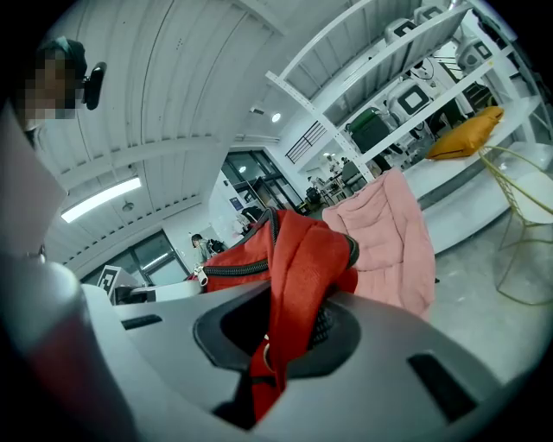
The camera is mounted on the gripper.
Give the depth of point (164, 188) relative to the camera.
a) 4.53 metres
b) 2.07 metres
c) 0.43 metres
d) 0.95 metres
b
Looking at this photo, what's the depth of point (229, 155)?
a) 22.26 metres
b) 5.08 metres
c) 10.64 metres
b
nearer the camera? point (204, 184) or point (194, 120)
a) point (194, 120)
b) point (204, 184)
a
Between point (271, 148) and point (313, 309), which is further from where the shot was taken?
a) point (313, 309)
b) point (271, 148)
b
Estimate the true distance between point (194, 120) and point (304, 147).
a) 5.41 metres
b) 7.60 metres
a
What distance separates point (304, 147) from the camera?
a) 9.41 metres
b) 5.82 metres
b
